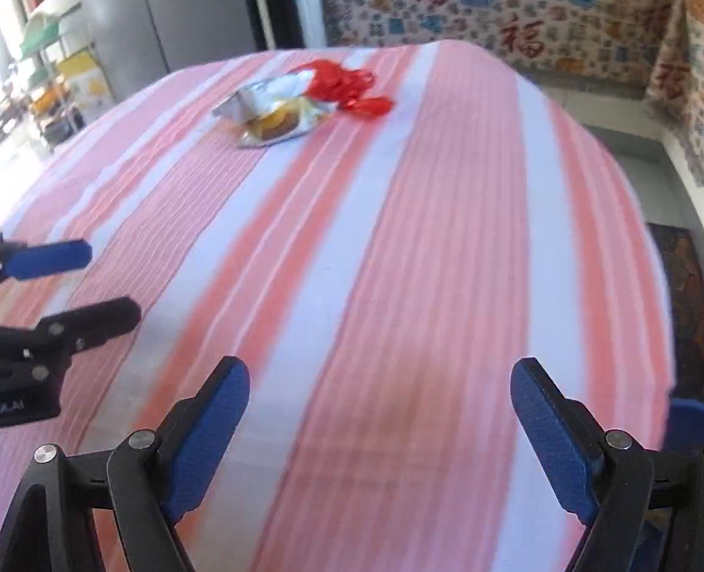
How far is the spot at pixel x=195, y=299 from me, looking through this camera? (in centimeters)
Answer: Close to 20.0 cm.
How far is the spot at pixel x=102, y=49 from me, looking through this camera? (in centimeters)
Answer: Close to 105.9 cm.
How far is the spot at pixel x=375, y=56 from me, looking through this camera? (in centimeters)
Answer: Close to 37.9 cm.
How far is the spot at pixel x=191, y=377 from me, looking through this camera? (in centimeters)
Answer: Close to 16.9 cm.
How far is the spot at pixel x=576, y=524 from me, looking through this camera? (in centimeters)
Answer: Close to 10.2 cm.
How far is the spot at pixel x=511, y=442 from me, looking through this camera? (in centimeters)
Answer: Close to 12.8 cm.
